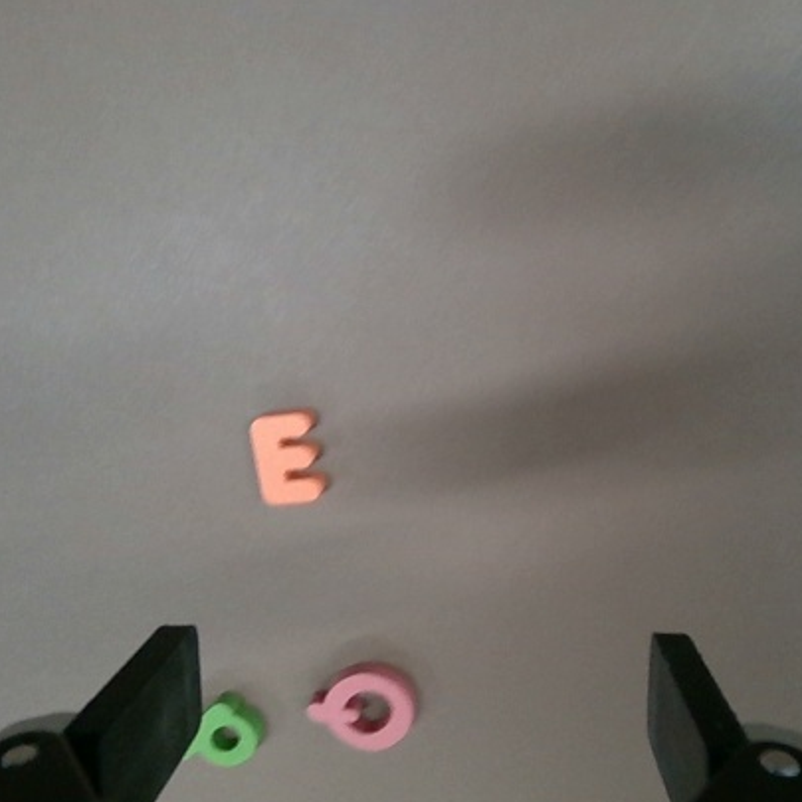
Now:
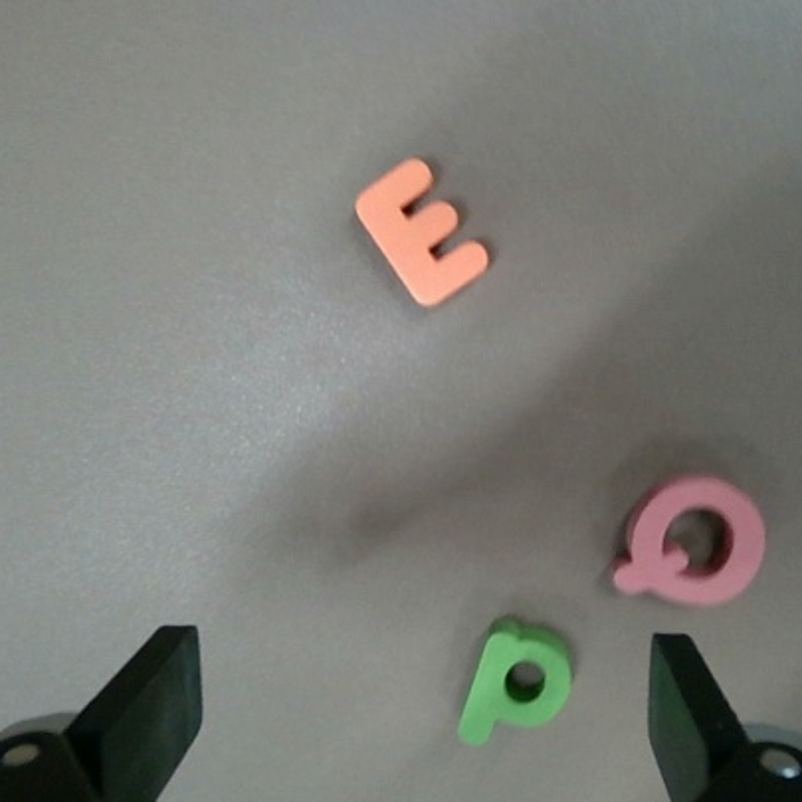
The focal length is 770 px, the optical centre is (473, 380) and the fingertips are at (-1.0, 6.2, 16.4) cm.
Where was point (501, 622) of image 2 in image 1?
[230, 696]
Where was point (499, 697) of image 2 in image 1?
[205, 741]
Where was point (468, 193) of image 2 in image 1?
[330, 439]
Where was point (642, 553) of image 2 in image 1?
[331, 701]
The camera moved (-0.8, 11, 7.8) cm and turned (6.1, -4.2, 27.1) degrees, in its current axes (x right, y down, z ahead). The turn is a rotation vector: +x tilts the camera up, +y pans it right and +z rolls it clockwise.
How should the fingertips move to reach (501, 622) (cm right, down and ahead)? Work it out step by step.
In image 1: (230, 696)
Lens distortion: small
Corrected for the turn = (230, 696) rotated by (-6.1, 4.2, -27.1) degrees = (473, 857)
Shift in y = 857 − 622 = 235 px
Pixels from centre = 857 − 380 = 477 px
Depth = (focal length × move down − pixels from centre × move ahead) ÷ shift = (770 × 11 − 477 × 7.8) ÷ 235 = (8470 − 3720.6) ÷ 235 = 4749.4 ÷ 235 = 20.2 cm
Right of the camera = (x − centre x) × depth ÷ focal length = (501 − 473) × 20.2 ÷ 770 = 0.7 cm
Down from the camera = (y − centre y) × depth ÷ focal length = (622 − 380) × 20.2 ÷ 770 = 6.3 cm
From the fingertips = (right, down, depth) − fingertips = (0.7, 6.3, 20.2) − (-1.0, 6.2, 16.4) = (1.7, 0.1, 3.8) cm
Between the fingers? no
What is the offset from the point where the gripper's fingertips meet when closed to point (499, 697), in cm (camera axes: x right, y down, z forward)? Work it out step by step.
In image 1: (205, 741)
Lens distortion: small
Corrected for the turn = (205, 741) rotated by (-6.1, 4.2, -27.1) degrees = (471, 914)
Shift in y = 914 − 697 = 217 px
Pixels from centre = 914 − 380 = 534 px
Depth = (focal length × move down − pixels from centre × move ahead) ÷ shift = (770 × 11 − 534 × 7.8) ÷ 217 = (8470 − 4165.2) ÷ 217 = 4304.8 ÷ 217 = 19.8 cm
Right of the camera = (x − centre x) × depth ÷ focal length = (499 − 473) × 19.8 ÷ 770 = 0.7 cm
Down from the camera = (y − centre y) × depth ÷ focal length = (697 − 380) × 19.8 ÷ 770 = 8.2 cm
From the fingertips = (right, down, depth) − fingertips = (0.7, 8.2, 19.8) − (-1.0, 6.2, 16.4) = (1.7, 2.0, 3.4) cm
Between the fingers? no
